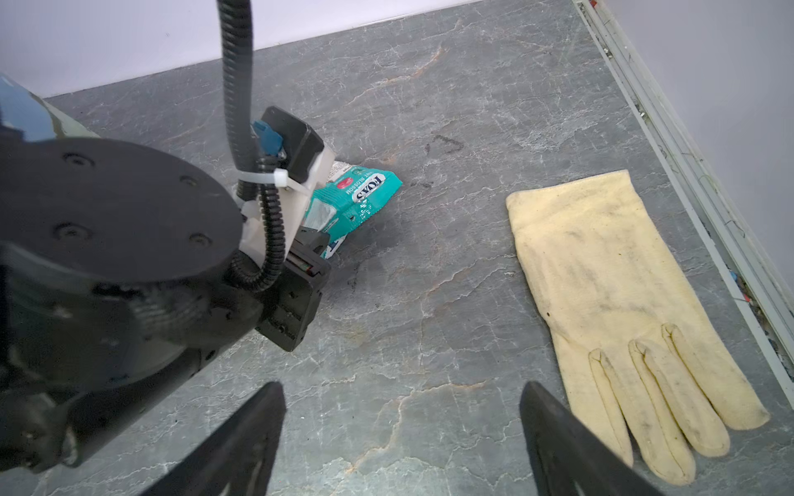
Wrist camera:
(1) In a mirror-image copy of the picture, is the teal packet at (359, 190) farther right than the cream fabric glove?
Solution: yes
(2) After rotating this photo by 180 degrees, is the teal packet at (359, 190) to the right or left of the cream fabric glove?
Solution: right
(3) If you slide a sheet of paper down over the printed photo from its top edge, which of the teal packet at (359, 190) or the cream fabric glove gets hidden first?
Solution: the teal packet
